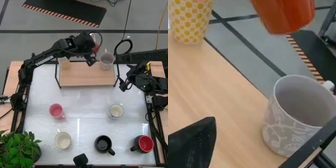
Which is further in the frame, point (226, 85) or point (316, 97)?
point (226, 85)

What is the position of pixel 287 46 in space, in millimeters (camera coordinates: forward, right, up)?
(2354, 372, 388)

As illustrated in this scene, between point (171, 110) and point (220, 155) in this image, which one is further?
point (171, 110)

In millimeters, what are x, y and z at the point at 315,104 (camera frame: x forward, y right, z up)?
(357, 103, -33)

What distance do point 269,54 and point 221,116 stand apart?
1.827 m

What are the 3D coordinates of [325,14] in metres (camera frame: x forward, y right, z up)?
(3.314, 1.100, 1.044)

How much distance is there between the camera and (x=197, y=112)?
36.6 cm

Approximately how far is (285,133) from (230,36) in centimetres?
200.5

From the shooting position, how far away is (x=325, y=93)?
0.341 meters

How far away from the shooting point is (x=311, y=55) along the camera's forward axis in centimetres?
235.4

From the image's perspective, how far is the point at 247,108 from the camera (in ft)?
1.304

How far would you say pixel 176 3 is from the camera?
1.385ft

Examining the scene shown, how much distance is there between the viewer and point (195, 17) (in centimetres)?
44.0

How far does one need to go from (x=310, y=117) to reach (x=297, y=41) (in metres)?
2.216

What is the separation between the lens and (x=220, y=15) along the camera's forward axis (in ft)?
8.133

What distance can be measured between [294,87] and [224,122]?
124mm

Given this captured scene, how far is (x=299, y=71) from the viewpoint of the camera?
208.2cm

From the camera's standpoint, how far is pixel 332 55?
2.474 metres

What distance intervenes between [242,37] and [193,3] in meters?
1.862

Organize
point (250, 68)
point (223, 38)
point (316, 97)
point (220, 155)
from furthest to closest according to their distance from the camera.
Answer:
point (223, 38)
point (250, 68)
point (316, 97)
point (220, 155)

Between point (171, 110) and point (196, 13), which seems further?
point (196, 13)

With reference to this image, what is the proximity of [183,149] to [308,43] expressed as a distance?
2.590 m

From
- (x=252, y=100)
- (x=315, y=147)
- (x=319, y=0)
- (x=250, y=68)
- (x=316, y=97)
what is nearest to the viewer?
(x=315, y=147)
